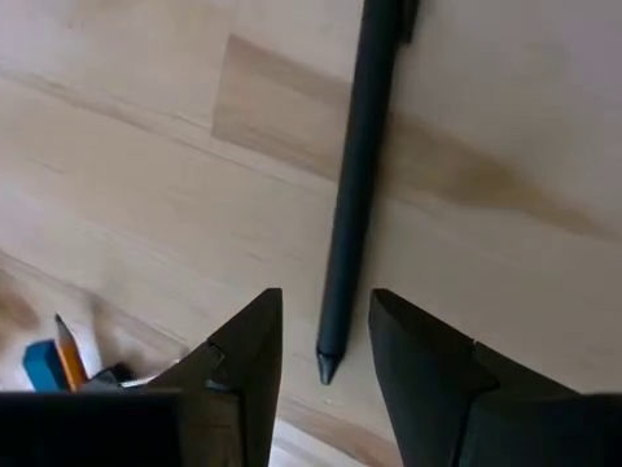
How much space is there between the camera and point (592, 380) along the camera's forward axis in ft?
0.350

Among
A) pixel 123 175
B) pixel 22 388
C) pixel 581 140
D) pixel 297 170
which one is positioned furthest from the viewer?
pixel 22 388

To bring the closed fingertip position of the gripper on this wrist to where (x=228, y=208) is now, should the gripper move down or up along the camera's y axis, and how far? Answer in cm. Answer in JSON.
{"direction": "up", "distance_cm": 2.8}

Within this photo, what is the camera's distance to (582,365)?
0.107 metres

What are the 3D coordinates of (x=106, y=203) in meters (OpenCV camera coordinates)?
(-0.074, -0.011, 0.149)

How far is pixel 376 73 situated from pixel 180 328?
110 millimetres

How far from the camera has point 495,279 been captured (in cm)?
10.9

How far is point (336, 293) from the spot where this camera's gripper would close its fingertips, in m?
0.015

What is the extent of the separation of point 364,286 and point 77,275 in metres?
0.118

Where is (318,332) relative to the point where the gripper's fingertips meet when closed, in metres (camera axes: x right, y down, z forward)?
(-0.004, 0.011, 0.023)

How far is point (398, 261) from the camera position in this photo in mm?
117

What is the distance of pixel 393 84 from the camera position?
0.347 ft

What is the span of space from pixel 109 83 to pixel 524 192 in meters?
0.128

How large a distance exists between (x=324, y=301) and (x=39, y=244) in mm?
126

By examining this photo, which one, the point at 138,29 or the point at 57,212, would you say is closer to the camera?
the point at 138,29

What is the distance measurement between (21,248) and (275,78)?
138mm

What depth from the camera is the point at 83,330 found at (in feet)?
0.569

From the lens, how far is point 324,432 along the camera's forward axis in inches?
5.62

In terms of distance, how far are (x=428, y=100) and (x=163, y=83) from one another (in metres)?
0.079

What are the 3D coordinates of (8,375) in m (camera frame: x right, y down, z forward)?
(-0.156, 0.073, 0.207)

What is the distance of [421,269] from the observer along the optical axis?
115 millimetres

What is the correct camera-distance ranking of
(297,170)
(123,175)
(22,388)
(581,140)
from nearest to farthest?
(581,140) → (297,170) → (123,175) → (22,388)

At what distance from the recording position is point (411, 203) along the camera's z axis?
11.2 centimetres

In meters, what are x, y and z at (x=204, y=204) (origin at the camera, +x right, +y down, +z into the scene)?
(-0.034, -0.009, 0.134)

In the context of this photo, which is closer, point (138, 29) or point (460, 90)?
point (460, 90)

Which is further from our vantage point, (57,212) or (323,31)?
(57,212)

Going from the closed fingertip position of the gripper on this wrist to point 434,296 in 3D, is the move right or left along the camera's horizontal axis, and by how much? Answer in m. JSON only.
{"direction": "right", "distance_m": 0.028}
